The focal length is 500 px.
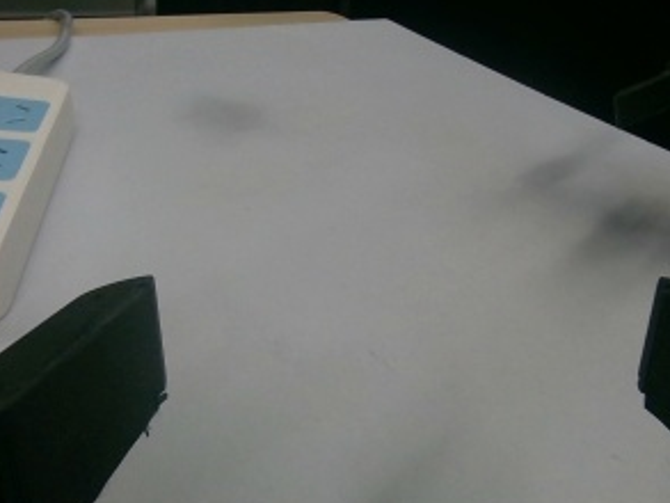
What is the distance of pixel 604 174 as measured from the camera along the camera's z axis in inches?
16.98

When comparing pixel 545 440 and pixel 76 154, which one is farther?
pixel 76 154

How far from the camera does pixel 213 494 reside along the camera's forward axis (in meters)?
0.16

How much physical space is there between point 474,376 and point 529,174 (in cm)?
23.2

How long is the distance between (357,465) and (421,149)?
0.891ft

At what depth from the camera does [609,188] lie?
0.41m

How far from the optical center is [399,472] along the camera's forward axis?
180 millimetres

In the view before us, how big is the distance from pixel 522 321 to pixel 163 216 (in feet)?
0.65

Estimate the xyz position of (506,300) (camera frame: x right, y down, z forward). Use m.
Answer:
(0.095, 0.027, 0.270)

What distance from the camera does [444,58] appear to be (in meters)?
0.59

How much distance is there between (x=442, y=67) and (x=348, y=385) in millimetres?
459

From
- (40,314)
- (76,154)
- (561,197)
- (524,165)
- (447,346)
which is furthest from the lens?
(524,165)

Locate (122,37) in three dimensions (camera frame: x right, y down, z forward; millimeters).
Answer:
(-179, -181, 428)

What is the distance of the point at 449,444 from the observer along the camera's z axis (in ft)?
0.63

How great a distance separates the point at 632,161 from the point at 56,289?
1.619 feet

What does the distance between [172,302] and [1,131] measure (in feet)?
0.38

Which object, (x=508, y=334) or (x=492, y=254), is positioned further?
(x=492, y=254)

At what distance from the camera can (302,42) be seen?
52.3 centimetres

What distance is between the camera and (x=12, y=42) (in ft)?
1.24

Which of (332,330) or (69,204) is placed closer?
(332,330)

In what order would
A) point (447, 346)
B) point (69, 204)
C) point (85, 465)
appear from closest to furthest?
point (85, 465), point (447, 346), point (69, 204)

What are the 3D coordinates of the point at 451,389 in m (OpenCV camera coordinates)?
(0.051, 0.060, 0.214)

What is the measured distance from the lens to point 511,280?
0.28 m
